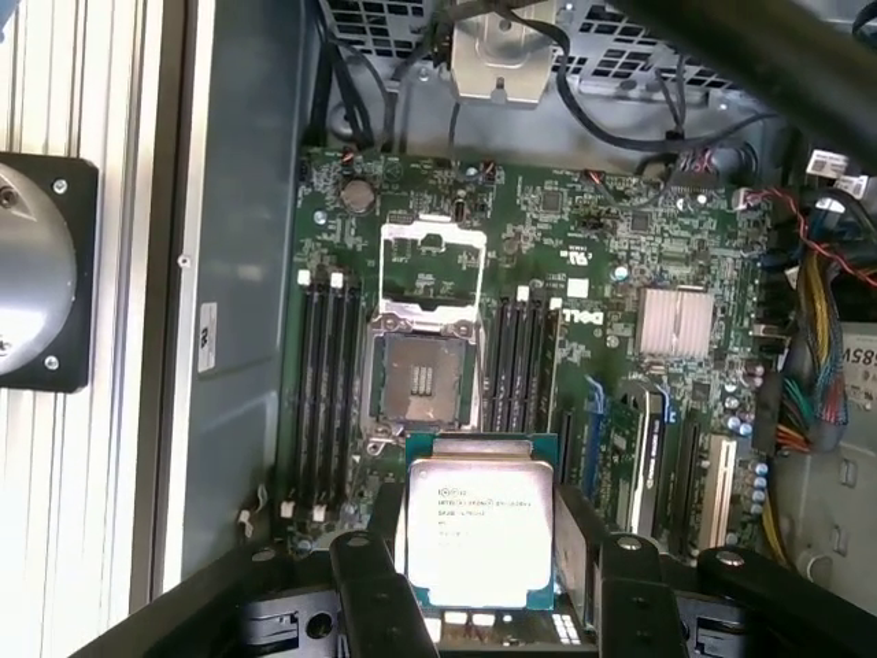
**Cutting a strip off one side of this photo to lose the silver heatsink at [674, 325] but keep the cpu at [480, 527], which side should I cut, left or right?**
Right

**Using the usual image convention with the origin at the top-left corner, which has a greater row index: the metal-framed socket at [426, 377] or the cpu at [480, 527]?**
The cpu

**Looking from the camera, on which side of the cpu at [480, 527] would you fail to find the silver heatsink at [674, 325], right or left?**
Left

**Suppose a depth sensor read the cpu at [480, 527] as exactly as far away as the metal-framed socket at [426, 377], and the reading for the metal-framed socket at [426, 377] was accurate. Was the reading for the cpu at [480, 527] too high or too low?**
Too high

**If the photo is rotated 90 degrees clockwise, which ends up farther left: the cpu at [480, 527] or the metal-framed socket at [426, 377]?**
The cpu

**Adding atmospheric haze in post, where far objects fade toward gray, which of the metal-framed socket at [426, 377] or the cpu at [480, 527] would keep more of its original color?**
The cpu

